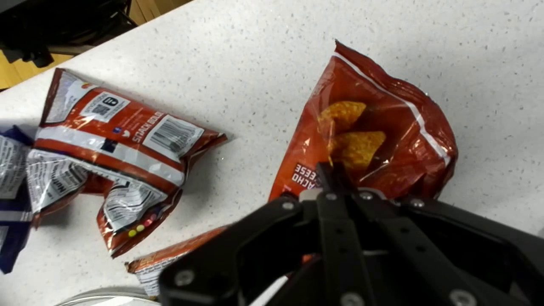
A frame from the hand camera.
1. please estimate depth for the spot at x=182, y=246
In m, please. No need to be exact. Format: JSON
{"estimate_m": 0.29}
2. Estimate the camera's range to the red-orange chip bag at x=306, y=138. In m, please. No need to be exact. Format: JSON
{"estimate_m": 0.17}
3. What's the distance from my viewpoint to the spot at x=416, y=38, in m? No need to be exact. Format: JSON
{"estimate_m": 0.26}
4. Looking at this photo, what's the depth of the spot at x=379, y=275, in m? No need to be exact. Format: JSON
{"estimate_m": 0.09}
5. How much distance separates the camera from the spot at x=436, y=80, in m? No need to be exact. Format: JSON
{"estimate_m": 0.27}
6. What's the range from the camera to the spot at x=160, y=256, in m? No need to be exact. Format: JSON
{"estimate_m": 0.30}
